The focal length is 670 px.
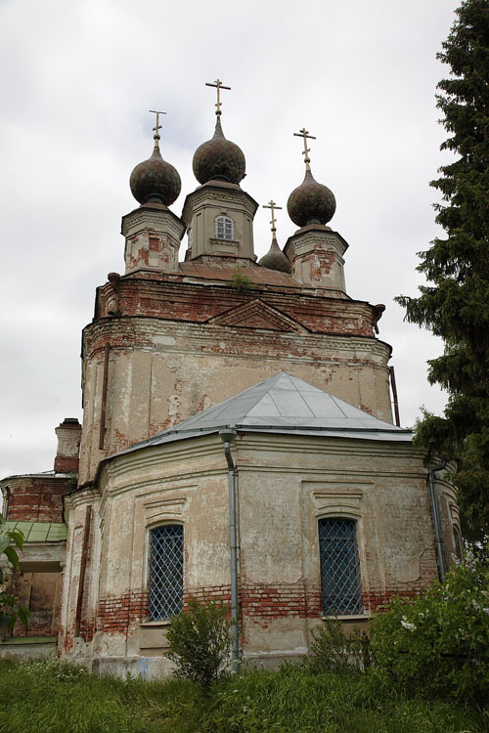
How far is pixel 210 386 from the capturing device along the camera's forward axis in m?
15.1

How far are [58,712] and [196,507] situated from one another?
12.6 ft

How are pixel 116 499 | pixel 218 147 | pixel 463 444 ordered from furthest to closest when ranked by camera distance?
pixel 218 147 → pixel 116 499 → pixel 463 444

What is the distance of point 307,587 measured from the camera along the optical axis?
30.0 ft

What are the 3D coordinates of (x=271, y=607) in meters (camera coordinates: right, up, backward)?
(0.36, -3.22, -8.91)

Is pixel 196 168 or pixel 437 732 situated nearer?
pixel 437 732

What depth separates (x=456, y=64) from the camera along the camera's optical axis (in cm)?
1051

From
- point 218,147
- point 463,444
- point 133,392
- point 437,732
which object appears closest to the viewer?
point 437,732

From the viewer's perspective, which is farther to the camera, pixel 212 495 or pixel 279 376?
pixel 279 376

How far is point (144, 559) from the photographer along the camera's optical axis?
998 centimetres

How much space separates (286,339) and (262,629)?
855 cm

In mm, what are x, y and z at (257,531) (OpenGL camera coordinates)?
(183, -2286, -9258)

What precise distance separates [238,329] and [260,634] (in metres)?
8.36

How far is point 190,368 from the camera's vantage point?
593 inches

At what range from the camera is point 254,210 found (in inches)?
811

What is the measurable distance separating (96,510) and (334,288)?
878cm

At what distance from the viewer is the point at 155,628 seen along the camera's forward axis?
9.49m

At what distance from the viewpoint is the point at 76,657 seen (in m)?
12.3

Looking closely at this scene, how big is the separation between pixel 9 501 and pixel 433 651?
689 inches

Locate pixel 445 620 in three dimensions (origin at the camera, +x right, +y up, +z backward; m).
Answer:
(1.80, -2.27, -5.98)

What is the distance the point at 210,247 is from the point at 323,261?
331 cm

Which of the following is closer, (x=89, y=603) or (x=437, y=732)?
(x=437, y=732)

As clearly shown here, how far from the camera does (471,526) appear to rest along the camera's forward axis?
890 centimetres
